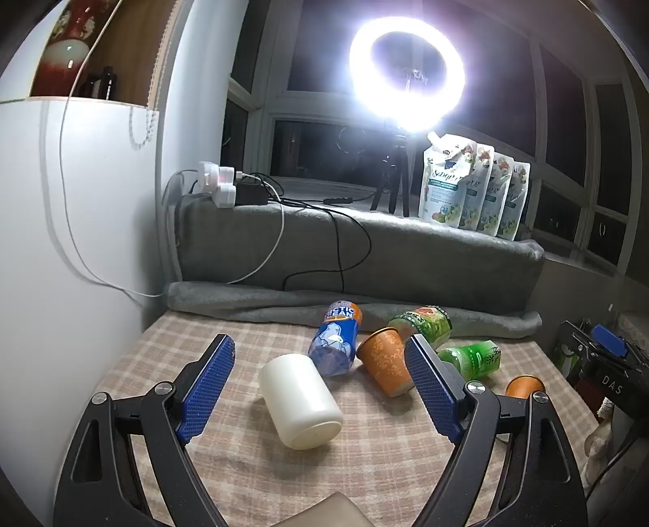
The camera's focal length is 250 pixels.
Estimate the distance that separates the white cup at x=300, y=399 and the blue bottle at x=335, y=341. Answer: 11.3 cm
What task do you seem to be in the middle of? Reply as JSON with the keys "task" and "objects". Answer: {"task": "picking up scattered items", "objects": ["cups", "bottle", "cans"]}
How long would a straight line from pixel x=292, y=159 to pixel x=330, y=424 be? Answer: 116.5 cm
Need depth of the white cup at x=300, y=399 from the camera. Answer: 22.3 cm
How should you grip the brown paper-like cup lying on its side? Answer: Gently, to avoid crushing it
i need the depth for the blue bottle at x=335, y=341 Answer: 32.4 cm
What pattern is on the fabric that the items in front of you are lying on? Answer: A checked plaid
